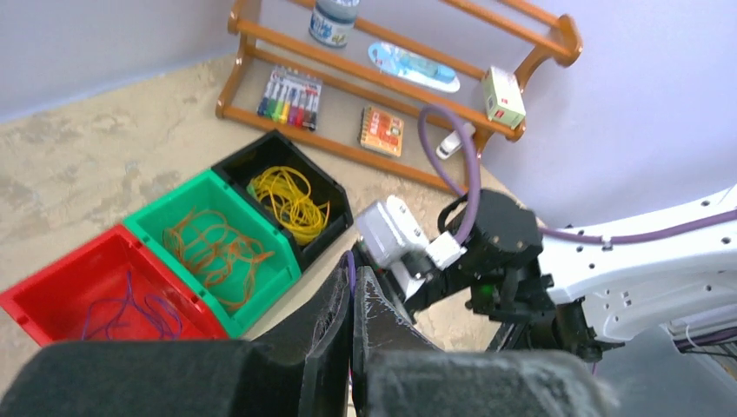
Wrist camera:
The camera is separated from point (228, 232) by 52 cm.
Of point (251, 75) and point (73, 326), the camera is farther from point (251, 75).
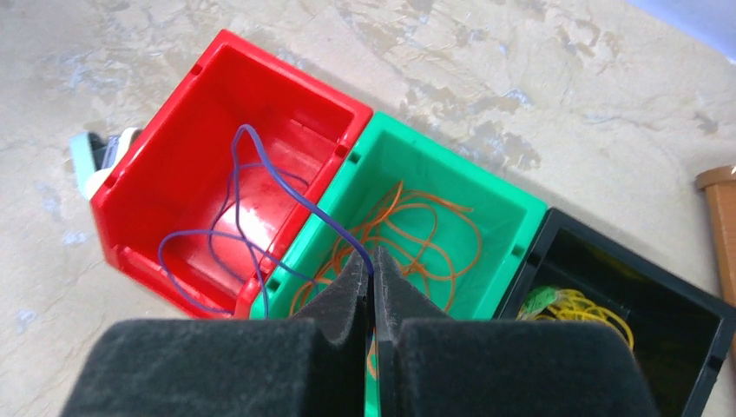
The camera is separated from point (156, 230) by 28 cm.
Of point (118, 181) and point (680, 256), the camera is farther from point (680, 256).
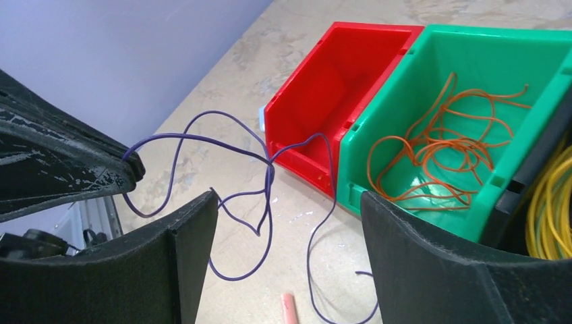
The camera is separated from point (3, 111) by 10 cm.
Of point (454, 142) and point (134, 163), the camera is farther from point (454, 142).
